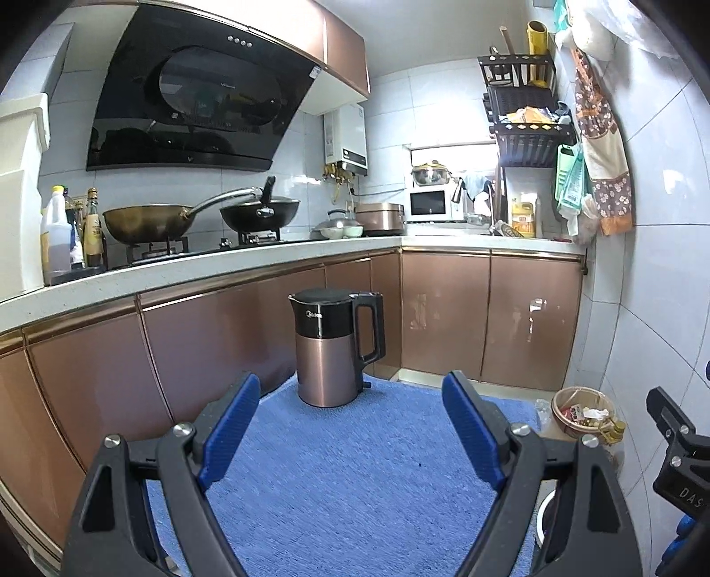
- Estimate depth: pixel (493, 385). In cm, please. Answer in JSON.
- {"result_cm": 118.6}
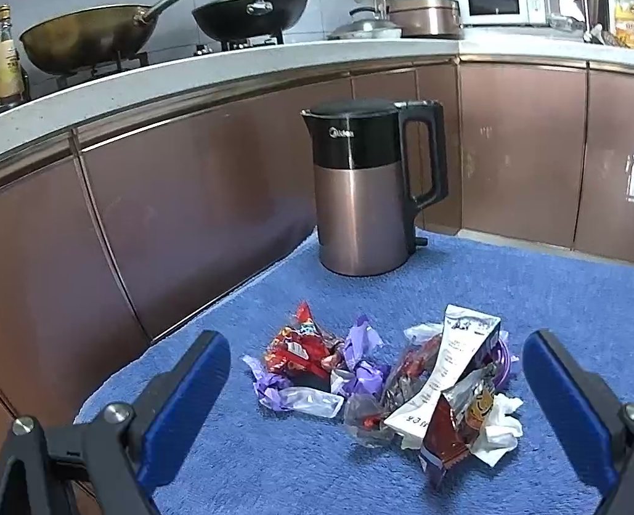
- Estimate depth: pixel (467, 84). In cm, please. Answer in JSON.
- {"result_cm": 109.3}
